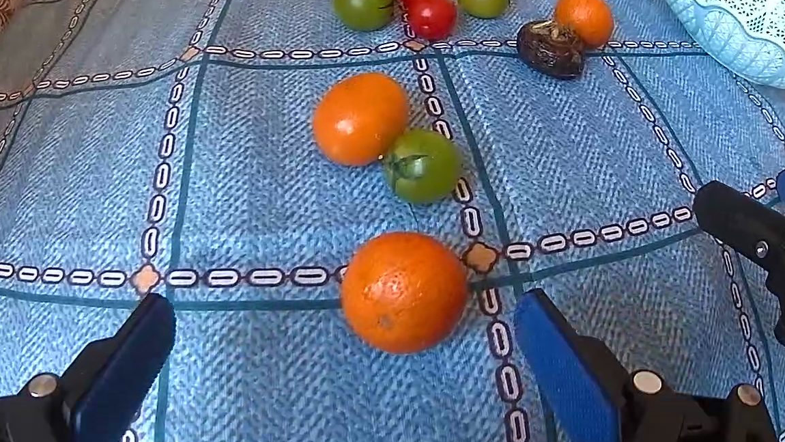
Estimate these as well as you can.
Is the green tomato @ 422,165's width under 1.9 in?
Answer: yes
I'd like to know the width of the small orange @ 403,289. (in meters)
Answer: around 0.04 m
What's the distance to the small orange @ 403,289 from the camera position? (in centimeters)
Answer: around 11 cm
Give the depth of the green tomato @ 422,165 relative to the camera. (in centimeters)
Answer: around 15 cm
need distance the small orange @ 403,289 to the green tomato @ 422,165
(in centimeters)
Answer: around 5 cm
